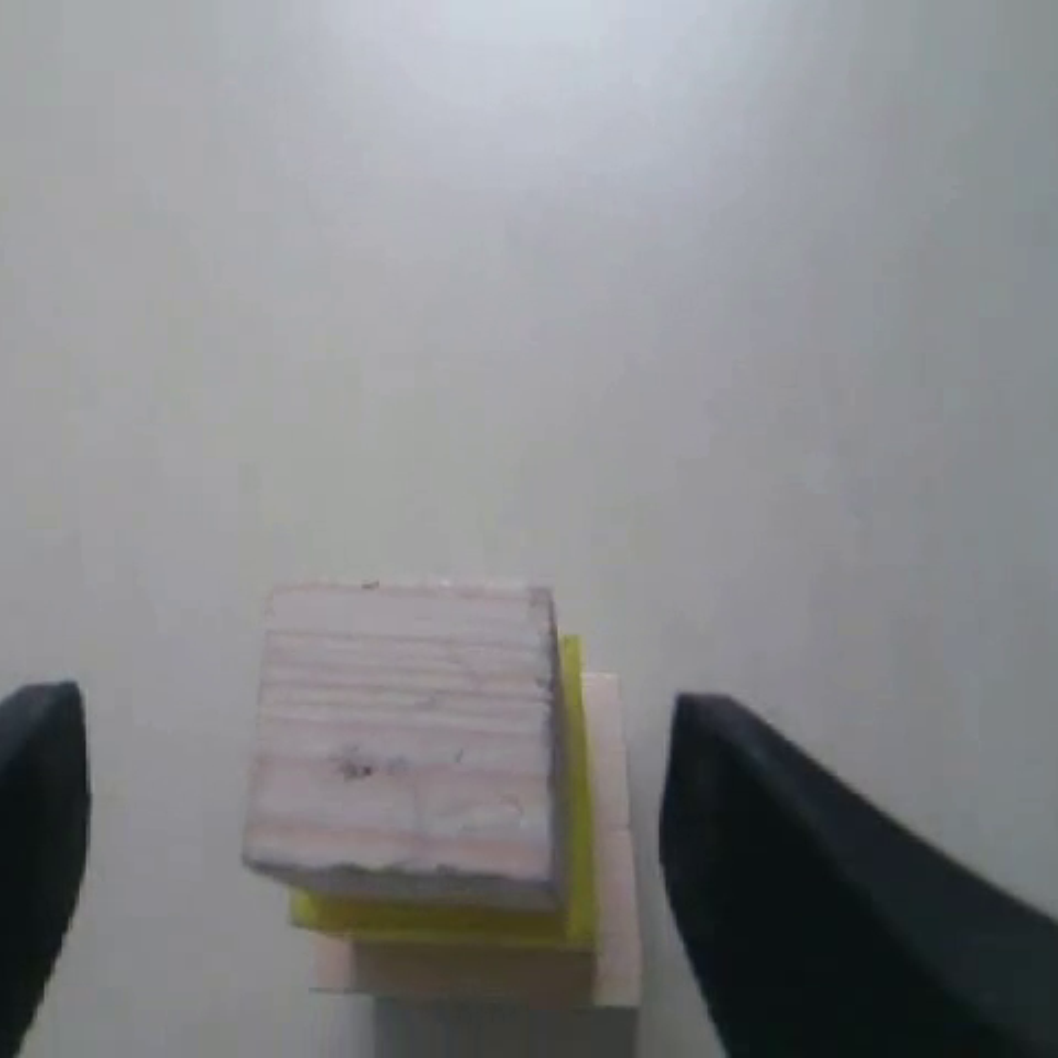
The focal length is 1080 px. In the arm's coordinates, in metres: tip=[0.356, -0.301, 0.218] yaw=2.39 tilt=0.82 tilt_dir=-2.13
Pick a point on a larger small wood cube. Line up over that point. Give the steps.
Larger small wood cube: pixel (411, 732)
Spot straight below the gripper: (458, 835)
Error right in the image ~ -0.007 m
Error up in the image ~ 0.017 m
Image right, in the arm's axes = (cos(yaw), sin(yaw)) = (cos(2.39), sin(2.39)) = (-0.731, 0.683)
Image up, in the arm's axes = (-sin(yaw), cos(yaw)) = (-0.683, -0.731)
Move = error right * image right + error up * image up = -0.007 * (-0.731, 0.683) + 0.017 * (-0.683, -0.731) = (-0.006, -0.017) m
Goal = tip + move = (0.356, -0.301) + (-0.006, -0.017) = (0.350, -0.318) m
Length of the move = sqrt((-0.006)**2 + (-0.017)**2) = 0.018 m
Lined up already (within 0.02 m)? 0.018 < 0.02, so yes
